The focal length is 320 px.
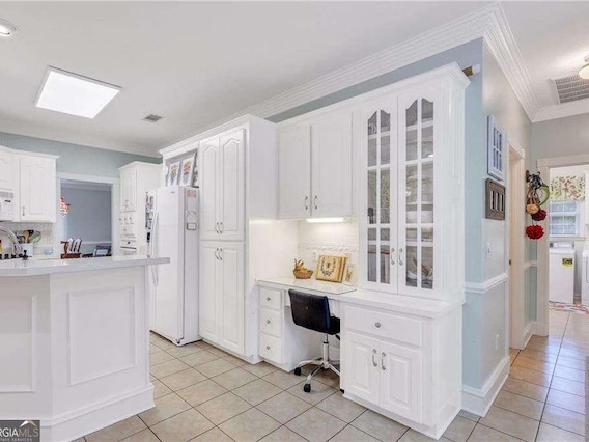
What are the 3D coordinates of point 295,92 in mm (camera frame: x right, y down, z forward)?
(9, -1380, 3451)

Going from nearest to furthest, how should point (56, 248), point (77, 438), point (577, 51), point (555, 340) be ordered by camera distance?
point (77, 438), point (577, 51), point (555, 340), point (56, 248)

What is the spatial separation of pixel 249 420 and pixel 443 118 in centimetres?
241

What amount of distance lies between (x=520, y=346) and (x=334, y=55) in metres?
3.54

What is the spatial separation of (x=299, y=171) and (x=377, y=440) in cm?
215

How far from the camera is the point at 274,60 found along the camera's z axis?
2864 mm

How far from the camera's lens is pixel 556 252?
5.70 meters

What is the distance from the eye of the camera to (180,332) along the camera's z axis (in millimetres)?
3553

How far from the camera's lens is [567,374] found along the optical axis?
9.16 feet

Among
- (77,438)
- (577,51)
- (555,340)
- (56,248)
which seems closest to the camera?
(77,438)

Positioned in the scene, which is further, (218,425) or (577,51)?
(577,51)

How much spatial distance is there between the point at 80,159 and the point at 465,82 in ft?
17.8

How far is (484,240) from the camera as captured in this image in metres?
2.28

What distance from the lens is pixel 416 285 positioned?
86.1 inches

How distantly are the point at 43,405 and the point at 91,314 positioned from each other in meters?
0.55

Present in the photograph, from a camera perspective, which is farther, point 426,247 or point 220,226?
point 220,226

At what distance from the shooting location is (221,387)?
104 inches

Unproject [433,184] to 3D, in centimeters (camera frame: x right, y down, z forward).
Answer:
(94, -25, 213)

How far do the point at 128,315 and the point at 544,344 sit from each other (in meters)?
4.24

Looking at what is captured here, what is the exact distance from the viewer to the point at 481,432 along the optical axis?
6.57ft

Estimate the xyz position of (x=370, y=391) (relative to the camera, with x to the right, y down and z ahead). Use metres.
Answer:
(0.53, 1.17, 2.18)

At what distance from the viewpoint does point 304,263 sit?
11.1ft
